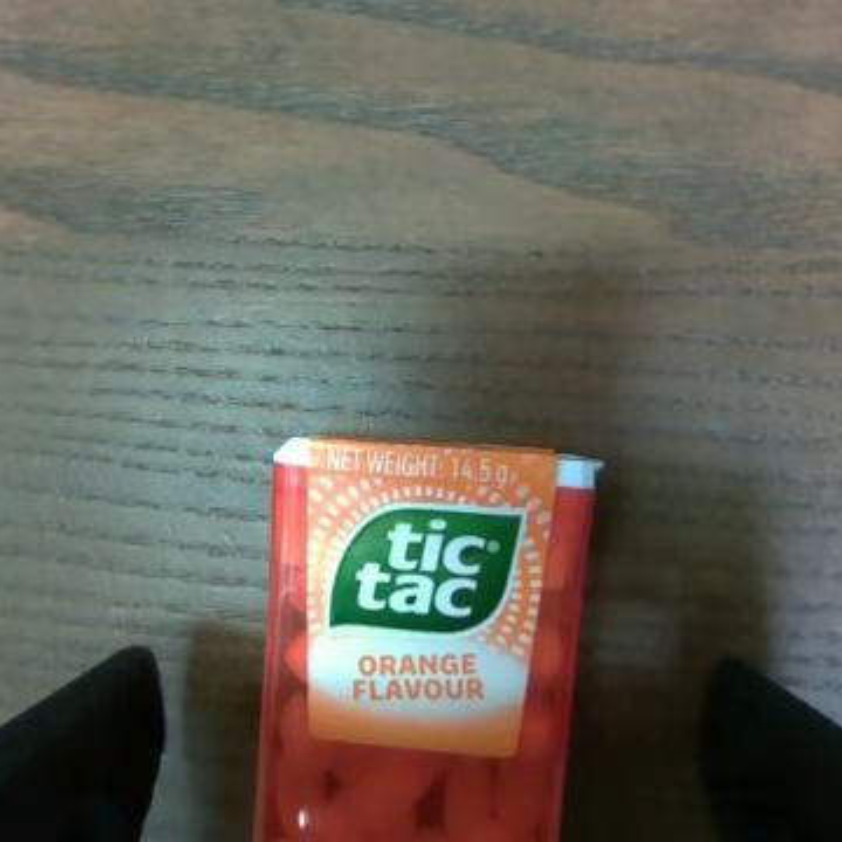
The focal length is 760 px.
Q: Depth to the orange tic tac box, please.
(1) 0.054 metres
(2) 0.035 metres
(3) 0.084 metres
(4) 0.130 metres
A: 3
